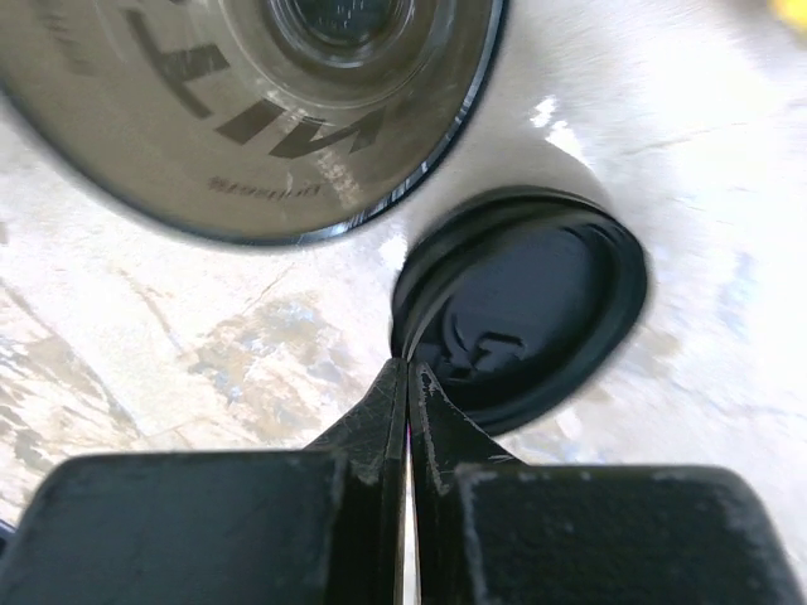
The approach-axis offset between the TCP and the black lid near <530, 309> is 4.0 cm.
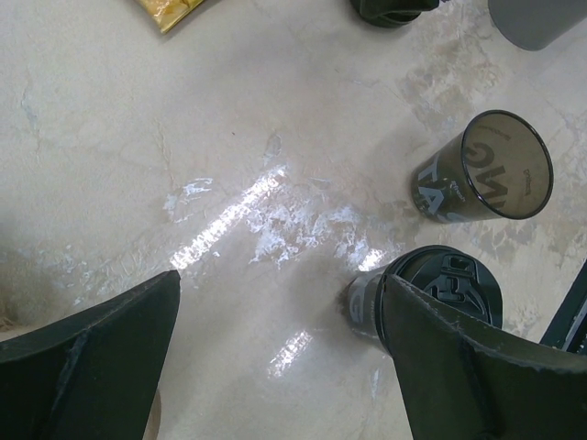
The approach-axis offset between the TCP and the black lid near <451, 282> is 4.2 cm.
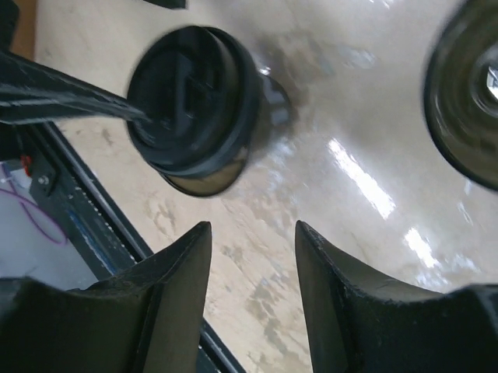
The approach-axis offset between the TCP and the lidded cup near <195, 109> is 5.3 cm.
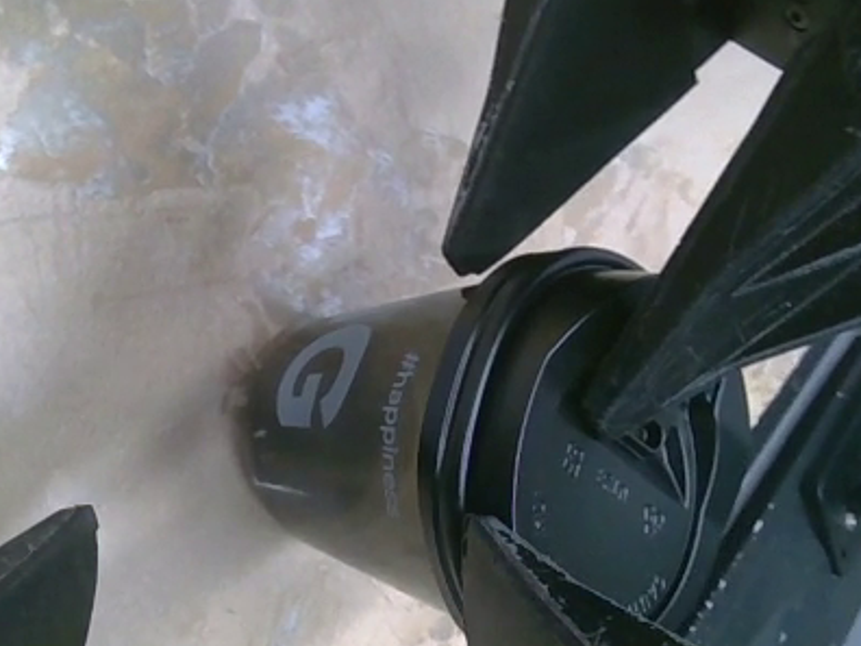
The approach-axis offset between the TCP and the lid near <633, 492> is 1.7 cm.
